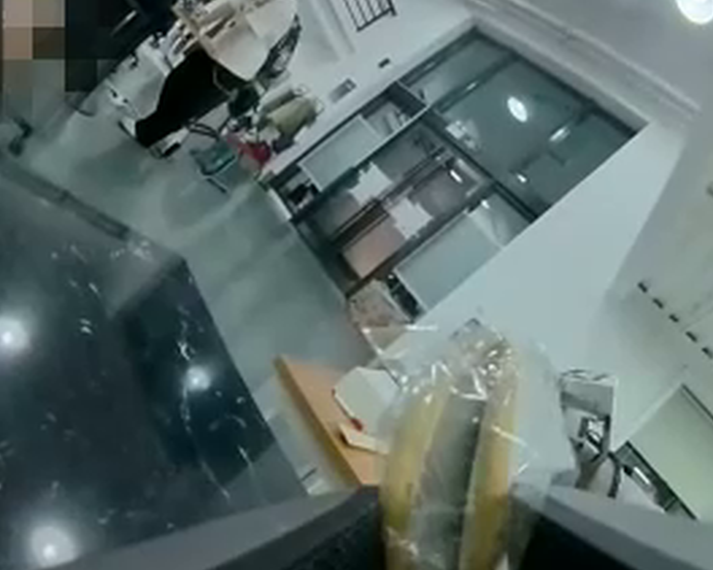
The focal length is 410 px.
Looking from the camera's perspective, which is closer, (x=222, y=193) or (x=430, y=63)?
(x=222, y=193)

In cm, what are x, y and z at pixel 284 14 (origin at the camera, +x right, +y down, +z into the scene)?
(-49.7, -165.7, 229.4)

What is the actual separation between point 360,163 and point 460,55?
2555 mm

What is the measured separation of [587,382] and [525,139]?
5657 mm

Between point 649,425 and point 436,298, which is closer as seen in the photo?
point 649,425

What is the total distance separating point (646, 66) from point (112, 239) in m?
6.207

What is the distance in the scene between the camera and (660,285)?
3069 millimetres

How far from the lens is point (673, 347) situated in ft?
10.738

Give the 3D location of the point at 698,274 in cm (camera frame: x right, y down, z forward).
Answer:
(261.5, -8.7, 246.2)

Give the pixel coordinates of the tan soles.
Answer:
[457,460]

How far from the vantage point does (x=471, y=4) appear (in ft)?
19.360

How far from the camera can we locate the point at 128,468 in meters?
0.236

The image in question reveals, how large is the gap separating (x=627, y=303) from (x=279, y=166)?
17.390 ft

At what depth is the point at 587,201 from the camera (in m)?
4.117

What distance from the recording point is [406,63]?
6053 millimetres

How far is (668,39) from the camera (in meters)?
3.647

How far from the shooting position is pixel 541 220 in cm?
425.8

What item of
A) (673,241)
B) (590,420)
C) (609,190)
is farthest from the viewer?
(609,190)
